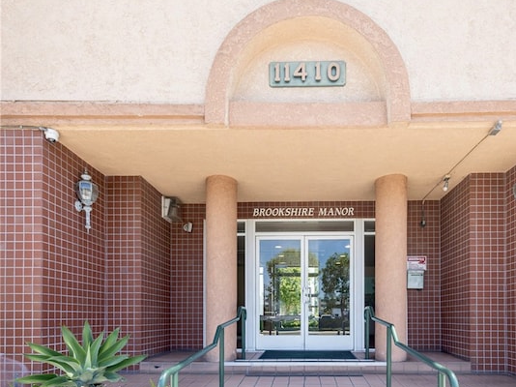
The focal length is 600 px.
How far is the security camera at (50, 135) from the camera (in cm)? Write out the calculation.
Edges: (43, 134), (59, 134)
Physical size ≈ 18.9 cm
Size in pixels = 59 - 43 = 16 px
Depth = focal length * physical size / size in pixels = 600 * 18.9 / 16 = 708.8 cm
